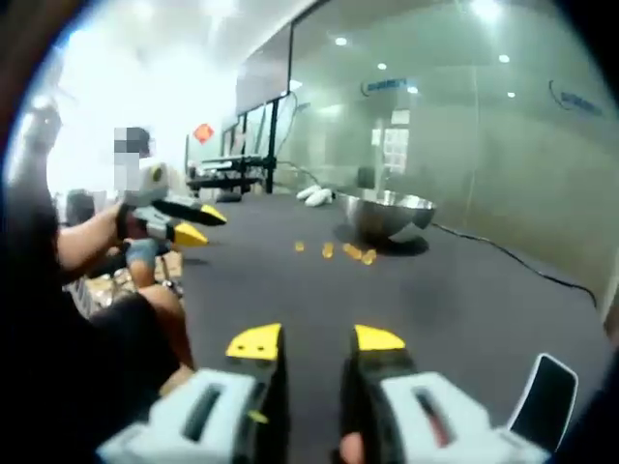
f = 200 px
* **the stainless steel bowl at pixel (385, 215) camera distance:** 30 centimetres.
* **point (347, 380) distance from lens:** 12 centimetres.
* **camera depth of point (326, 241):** 38 centimetres.
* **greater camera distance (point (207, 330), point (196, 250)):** Point (196, 250).
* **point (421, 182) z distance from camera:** 65 centimetres.
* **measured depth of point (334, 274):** 27 centimetres.
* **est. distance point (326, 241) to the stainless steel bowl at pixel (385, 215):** 13 centimetres.
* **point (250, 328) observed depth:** 16 centimetres.
